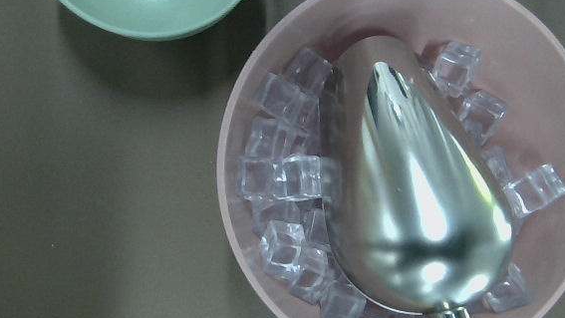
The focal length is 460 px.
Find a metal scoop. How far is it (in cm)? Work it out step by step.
Position in the image: (419, 217)
Edge pixels: (351, 280), (496, 183)
Size in pixels = sqrt((496 - 351)^2 + (280 - 183)^2) = 174 px
Actual size: about 8.8 cm
Distance from the camera = focal length * actual size / size in pixels = 460 * 8.8 / 174 = 23.3 cm
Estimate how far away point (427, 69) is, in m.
0.28
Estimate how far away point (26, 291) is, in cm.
30.1
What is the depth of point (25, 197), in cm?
30.1
